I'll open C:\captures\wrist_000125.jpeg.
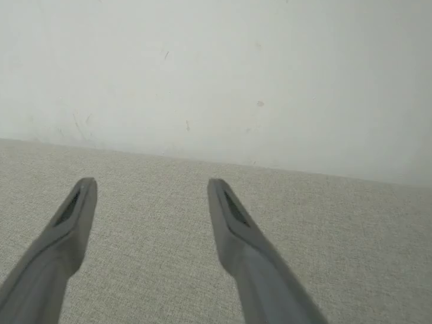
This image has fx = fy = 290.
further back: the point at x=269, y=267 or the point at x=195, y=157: point at x=195, y=157
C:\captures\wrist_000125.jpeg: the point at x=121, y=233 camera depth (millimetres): 277
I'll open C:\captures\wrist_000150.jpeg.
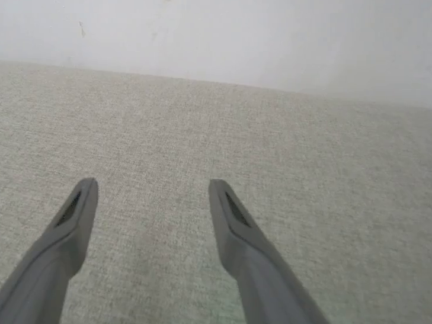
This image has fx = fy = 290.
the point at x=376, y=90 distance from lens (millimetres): 375
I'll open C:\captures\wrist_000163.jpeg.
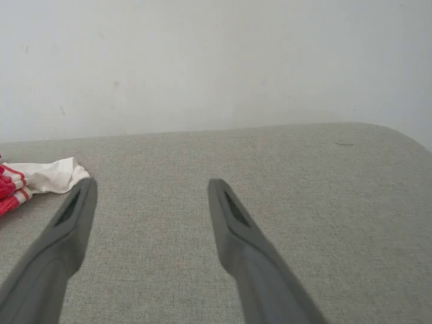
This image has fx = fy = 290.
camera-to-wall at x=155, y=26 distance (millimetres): 438
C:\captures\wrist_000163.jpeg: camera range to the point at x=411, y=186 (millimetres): 340
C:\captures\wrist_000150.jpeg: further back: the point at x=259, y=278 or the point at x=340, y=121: point at x=340, y=121
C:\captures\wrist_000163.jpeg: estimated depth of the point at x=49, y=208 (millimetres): 292
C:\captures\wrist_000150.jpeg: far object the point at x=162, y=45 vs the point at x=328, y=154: point at x=162, y=45
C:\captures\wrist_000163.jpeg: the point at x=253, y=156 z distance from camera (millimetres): 378
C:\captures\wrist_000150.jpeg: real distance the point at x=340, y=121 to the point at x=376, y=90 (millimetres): 170
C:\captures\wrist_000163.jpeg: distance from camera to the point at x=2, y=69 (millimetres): 453
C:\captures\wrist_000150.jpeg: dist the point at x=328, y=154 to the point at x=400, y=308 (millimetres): 96
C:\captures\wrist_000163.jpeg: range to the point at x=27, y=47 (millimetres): 435
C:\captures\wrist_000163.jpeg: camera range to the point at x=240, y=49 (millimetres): 473
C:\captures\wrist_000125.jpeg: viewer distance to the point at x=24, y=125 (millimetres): 614
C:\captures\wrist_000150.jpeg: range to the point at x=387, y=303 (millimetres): 133
